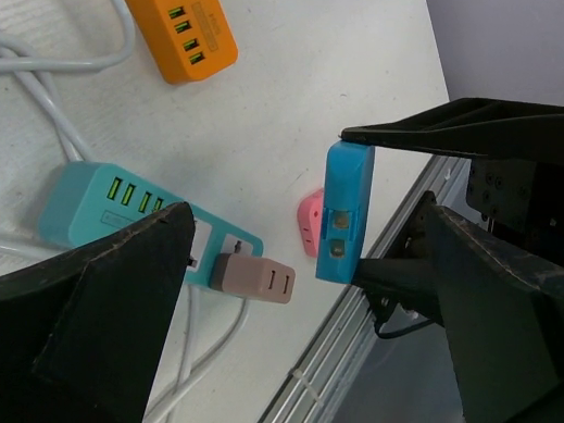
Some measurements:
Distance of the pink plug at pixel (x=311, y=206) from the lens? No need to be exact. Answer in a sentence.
The camera depth at the pink plug at pixel (x=311, y=206) is 418 millimetres.

